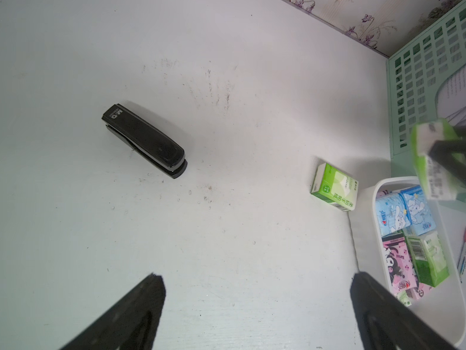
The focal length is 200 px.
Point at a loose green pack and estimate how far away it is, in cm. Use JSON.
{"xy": [335, 186], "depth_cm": 33.0}
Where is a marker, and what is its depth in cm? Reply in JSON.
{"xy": [464, 252], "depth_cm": 45.1}
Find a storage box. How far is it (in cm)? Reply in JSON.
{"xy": [440, 321], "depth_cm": 34.4}
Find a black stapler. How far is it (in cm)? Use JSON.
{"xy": [145, 142], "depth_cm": 23.4}
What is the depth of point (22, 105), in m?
0.233
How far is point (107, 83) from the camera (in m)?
0.270
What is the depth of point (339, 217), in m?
0.356
